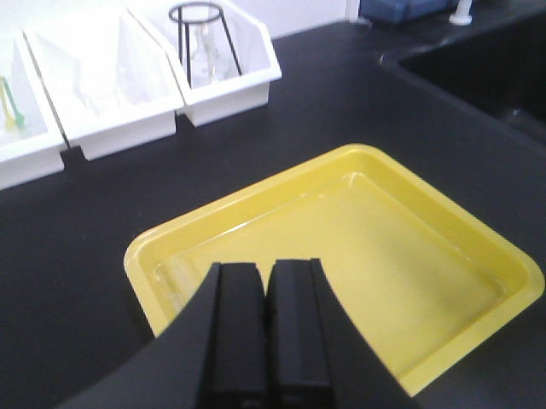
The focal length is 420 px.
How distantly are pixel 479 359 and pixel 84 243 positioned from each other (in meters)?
0.406

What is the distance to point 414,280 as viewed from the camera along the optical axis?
0.420m

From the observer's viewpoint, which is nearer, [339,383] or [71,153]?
[339,383]

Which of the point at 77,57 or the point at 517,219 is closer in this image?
the point at 517,219

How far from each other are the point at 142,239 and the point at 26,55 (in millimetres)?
337

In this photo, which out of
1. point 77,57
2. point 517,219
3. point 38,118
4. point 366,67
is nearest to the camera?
point 517,219

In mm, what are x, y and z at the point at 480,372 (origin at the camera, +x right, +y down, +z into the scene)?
(181, 156, 353)

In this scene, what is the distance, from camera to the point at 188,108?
62.3 cm

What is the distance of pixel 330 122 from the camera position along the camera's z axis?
2.084 ft

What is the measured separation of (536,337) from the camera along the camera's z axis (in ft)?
1.224

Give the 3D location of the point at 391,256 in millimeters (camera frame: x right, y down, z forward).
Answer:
(134, 74, 443)

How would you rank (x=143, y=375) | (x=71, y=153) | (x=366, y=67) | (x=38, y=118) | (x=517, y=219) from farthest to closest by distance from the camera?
(x=366, y=67) → (x=71, y=153) → (x=38, y=118) → (x=517, y=219) → (x=143, y=375)

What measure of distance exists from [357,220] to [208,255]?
17.4 cm

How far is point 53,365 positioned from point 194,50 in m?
0.471

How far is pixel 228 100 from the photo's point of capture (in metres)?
0.629

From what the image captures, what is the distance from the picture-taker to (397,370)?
35.6cm

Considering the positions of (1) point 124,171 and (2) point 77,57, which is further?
(2) point 77,57

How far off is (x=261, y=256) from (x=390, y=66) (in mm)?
488

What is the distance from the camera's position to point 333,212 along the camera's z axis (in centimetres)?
49.2

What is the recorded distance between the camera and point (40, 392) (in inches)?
13.78

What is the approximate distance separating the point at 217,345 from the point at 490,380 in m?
0.352

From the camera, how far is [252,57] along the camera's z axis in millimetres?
664

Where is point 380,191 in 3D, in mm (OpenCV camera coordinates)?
(143, 7, 517)
